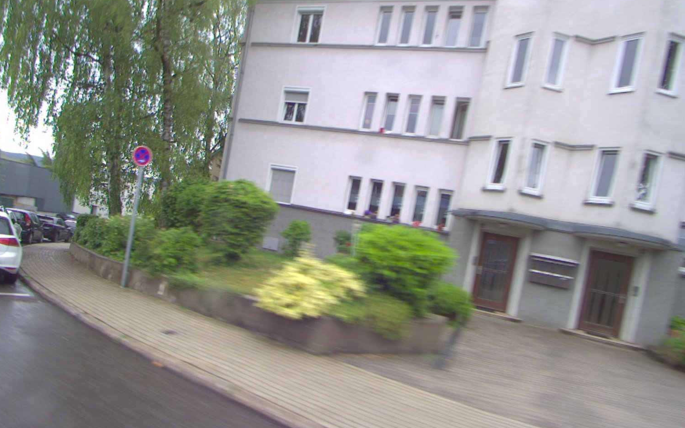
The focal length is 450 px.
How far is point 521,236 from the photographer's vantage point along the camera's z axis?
13.1 metres

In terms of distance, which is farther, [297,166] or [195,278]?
[297,166]

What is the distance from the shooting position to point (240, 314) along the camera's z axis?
22.8 feet

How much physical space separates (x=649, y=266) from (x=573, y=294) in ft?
6.18

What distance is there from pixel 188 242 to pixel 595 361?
822 cm

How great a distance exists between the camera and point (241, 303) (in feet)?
22.9

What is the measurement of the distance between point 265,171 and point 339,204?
3.35 meters

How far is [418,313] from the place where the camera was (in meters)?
7.10

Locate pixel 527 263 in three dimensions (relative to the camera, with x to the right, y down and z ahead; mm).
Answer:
(5199, 1365, 12923)

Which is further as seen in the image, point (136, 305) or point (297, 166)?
point (297, 166)

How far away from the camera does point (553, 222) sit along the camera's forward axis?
41.7 ft

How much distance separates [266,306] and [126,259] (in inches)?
229

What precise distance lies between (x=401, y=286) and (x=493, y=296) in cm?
770

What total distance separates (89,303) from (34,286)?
211 cm

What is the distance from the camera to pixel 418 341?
6.69 meters

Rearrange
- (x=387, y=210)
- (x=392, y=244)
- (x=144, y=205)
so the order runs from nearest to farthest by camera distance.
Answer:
(x=392, y=244) < (x=387, y=210) < (x=144, y=205)

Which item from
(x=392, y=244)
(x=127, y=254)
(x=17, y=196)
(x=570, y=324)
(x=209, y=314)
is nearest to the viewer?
(x=392, y=244)

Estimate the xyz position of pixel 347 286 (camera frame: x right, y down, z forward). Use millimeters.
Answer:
(66, 989, 6343)

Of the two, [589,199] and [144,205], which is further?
[144,205]

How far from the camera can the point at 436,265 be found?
6727mm

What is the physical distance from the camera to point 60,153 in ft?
53.6

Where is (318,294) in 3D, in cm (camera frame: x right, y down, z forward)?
(-33, 105, 604)

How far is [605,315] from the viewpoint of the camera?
12444mm
